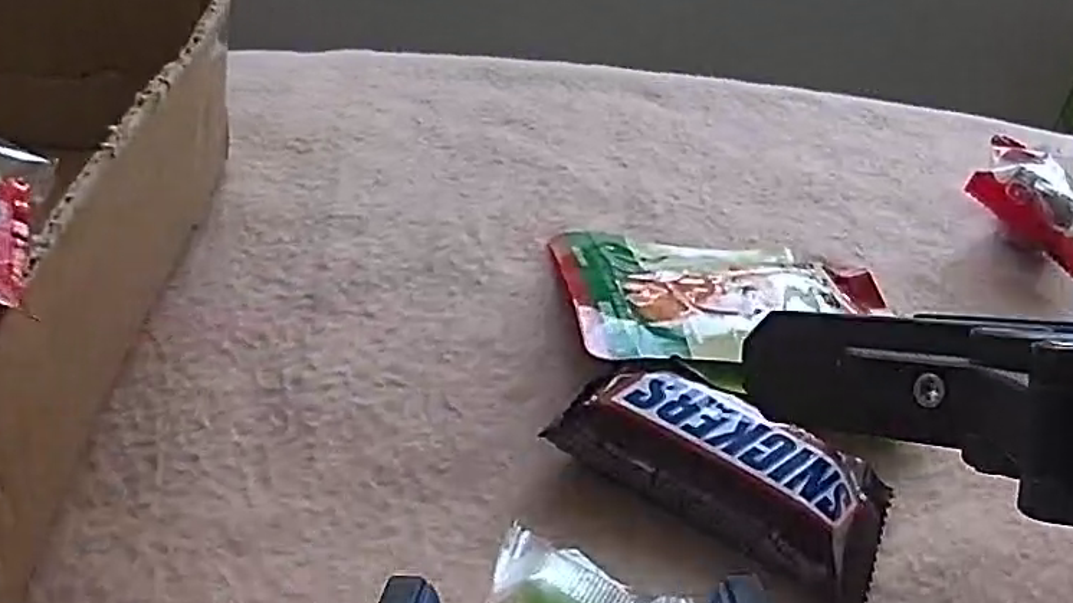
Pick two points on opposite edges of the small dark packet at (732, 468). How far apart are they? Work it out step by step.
Actual size ≈ 7.3 cm
Edge pixels: (586, 386), (876, 549)
Size in pixels = √((876 - 586)² + (549 - 386)²) = 333 px
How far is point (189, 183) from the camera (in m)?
0.209
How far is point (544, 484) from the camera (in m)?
0.189
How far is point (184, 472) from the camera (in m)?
0.172
